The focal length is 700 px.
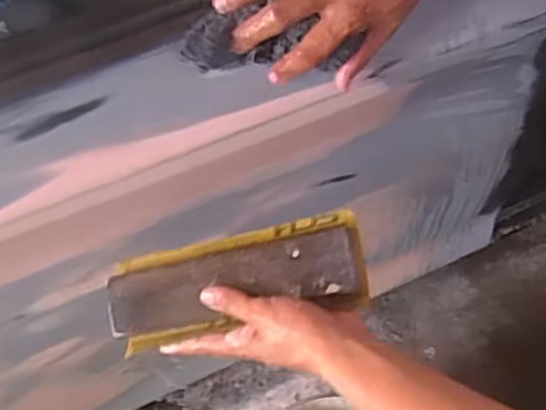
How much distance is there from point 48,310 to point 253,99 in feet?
1.020

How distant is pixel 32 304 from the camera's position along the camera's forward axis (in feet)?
2.324

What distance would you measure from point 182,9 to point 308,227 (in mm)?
200

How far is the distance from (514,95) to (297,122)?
11.28 inches

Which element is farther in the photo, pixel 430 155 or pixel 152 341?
pixel 430 155

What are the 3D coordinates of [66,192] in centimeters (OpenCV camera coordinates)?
(-16.7, -0.9, 59.7)

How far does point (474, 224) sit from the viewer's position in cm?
108.3

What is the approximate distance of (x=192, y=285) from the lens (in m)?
0.617

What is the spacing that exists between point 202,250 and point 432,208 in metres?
0.394

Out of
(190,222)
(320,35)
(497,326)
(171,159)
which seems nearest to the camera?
(320,35)

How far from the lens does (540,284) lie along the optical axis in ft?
4.819

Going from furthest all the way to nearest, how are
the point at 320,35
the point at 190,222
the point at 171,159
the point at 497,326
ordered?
the point at 497,326
the point at 190,222
the point at 171,159
the point at 320,35

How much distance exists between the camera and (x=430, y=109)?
732mm

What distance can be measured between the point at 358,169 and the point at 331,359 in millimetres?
280

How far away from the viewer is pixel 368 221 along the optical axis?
0.855 metres

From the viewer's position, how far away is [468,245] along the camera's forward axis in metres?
1.142

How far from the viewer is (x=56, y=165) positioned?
1.899 ft

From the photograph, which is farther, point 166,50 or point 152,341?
point 152,341

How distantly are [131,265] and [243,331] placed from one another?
133 millimetres

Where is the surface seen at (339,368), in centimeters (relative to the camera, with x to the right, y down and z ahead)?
(5.1, 12.4, 52.3)

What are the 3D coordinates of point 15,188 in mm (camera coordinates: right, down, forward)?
(-202, -11, 581)

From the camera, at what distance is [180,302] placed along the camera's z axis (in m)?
0.625

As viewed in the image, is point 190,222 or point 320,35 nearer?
point 320,35
